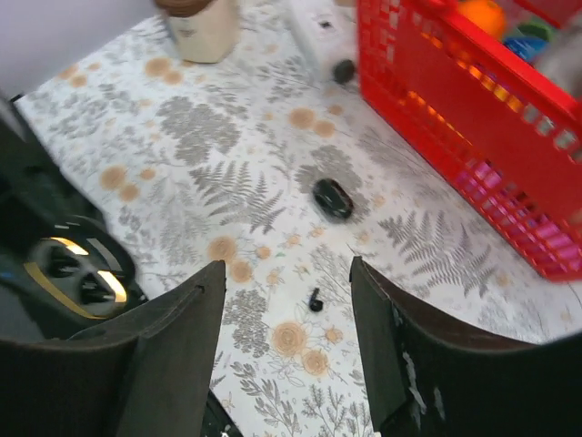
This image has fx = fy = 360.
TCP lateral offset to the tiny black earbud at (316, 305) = Right by 31 millimetres
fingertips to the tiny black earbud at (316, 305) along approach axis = 125 millimetres
